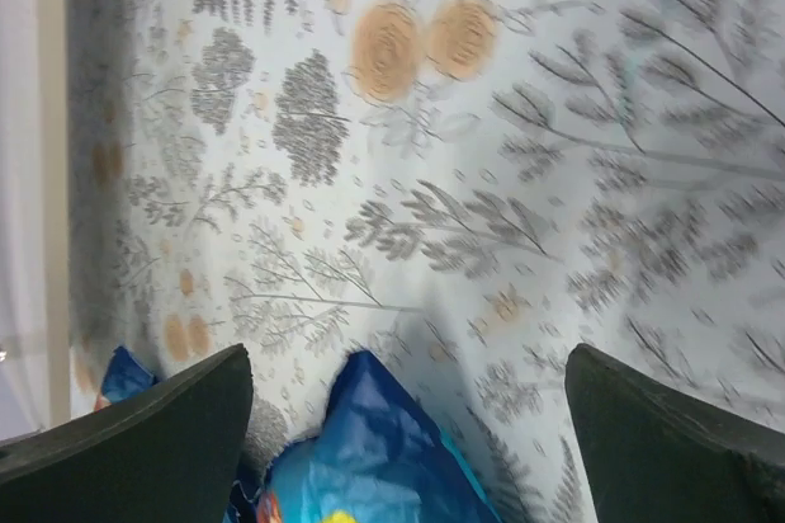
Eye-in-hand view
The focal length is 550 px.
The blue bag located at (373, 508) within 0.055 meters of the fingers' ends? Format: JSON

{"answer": false}

